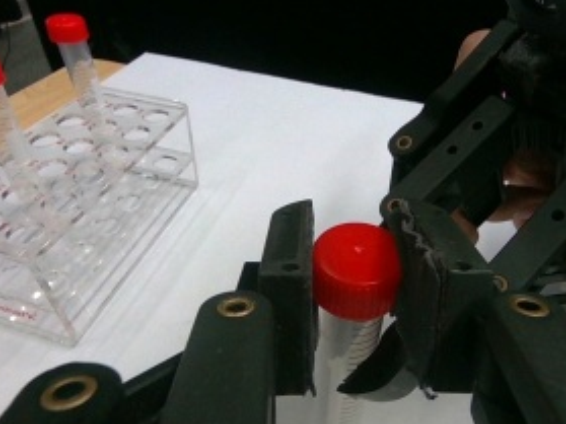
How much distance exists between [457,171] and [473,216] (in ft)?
0.102

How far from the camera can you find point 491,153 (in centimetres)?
13.5

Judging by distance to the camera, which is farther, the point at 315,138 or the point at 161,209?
the point at 315,138

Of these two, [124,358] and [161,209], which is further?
[161,209]

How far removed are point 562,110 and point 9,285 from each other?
0.914 ft

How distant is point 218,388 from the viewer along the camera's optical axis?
5.5 cm

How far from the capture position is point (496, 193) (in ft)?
0.508

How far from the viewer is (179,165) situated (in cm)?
32.7

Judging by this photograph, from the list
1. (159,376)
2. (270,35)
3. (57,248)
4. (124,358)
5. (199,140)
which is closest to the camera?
(159,376)

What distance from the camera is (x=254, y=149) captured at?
401mm

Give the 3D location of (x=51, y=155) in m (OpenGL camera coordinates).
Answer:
(-0.135, 0.033, -0.269)

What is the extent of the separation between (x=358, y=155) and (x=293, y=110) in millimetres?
98

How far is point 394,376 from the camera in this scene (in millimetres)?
108

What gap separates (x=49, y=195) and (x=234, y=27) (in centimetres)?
99.5

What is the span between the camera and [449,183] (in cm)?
13.3

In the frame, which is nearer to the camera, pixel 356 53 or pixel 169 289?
pixel 169 289

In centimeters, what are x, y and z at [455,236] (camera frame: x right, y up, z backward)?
(3.3, -0.5, -8.1)

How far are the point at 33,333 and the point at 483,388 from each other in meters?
0.259

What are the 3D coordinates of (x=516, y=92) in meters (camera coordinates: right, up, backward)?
(0.071, 0.036, -0.129)

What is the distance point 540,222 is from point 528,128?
42 mm

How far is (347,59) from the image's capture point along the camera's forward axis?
97.9cm

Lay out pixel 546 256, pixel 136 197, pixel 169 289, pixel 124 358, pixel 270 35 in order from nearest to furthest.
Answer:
pixel 546 256 → pixel 124 358 → pixel 169 289 → pixel 136 197 → pixel 270 35

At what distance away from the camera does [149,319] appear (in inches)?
10.44
